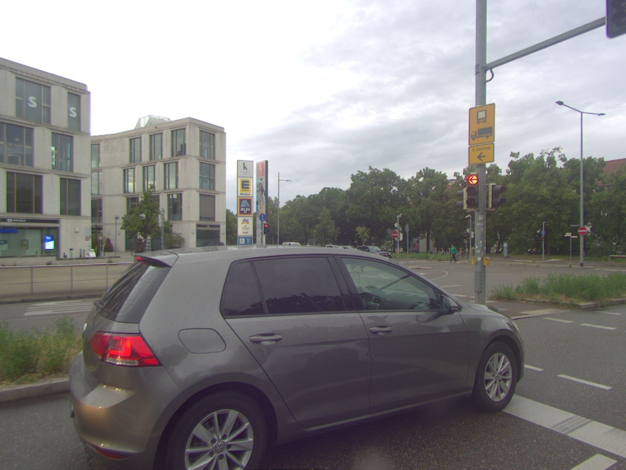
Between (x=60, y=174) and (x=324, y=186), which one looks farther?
(x=324, y=186)

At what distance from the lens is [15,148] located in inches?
1564

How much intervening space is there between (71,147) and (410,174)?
57.3 metres

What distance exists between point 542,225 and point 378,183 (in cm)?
2234

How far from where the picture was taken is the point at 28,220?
32636 mm

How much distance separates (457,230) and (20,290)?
181 ft

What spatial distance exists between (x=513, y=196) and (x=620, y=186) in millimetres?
18492

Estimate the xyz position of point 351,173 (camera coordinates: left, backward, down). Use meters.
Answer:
(-6.40, -65.60, -9.99)

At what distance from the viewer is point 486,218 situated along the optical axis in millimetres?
54095

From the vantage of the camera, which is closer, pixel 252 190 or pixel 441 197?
pixel 252 190

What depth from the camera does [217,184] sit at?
2028 inches

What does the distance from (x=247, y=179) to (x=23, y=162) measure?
19.9 meters

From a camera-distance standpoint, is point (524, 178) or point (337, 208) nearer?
point (524, 178)

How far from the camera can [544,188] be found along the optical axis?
155 ft

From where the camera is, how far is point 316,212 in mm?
70046

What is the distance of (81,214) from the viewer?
36.4 meters

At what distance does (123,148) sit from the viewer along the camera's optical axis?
53021mm

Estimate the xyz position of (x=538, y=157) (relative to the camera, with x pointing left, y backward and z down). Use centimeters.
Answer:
(-2828, -5018, -938)

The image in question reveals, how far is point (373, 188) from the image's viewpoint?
2343 inches

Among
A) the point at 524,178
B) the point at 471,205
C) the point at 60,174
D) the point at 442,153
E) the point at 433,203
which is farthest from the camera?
the point at 471,205

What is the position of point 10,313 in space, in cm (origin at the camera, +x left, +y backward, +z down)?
(699, -852, 175)

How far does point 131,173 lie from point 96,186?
7.33 meters

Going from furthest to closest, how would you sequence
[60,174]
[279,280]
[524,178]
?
[524,178]
[60,174]
[279,280]
